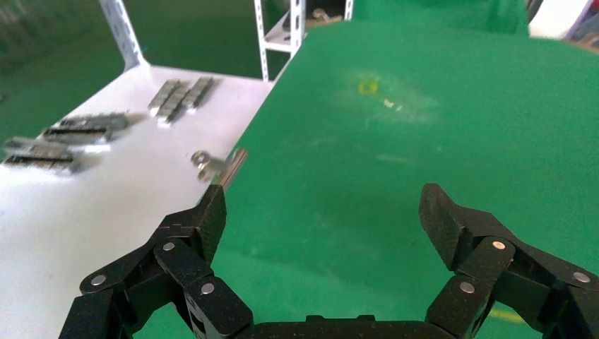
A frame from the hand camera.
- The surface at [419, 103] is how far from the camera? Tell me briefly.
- 498mm, roughly.
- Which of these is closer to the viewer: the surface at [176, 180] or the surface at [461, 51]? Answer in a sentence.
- The surface at [176, 180] is closest.
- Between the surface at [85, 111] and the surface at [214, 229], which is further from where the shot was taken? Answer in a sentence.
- That would be the surface at [85, 111].
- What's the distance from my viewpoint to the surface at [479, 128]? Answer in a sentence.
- I'd say 459mm.
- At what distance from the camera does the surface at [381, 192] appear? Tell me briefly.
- 376mm or so.
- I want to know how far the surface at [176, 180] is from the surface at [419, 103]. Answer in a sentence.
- It comes to 422mm.
